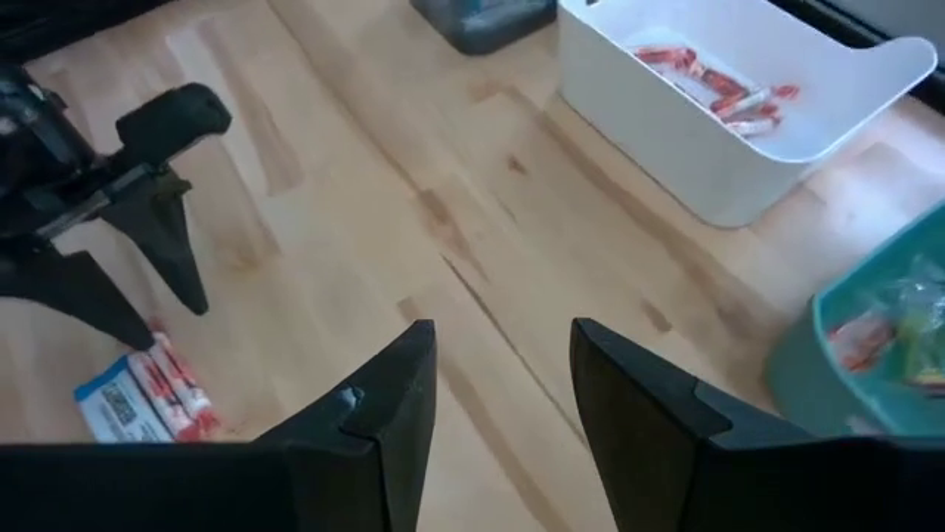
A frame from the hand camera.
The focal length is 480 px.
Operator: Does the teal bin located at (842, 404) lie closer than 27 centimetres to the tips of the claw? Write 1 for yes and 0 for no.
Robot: 1
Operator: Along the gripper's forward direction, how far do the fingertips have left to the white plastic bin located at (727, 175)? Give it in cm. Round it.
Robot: 18 centimetres.
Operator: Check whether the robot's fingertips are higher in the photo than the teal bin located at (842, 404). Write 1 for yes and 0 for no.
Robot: 1.
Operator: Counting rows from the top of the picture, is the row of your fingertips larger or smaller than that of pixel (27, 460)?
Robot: Smaller.
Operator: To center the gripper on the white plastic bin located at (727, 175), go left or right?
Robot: Right.
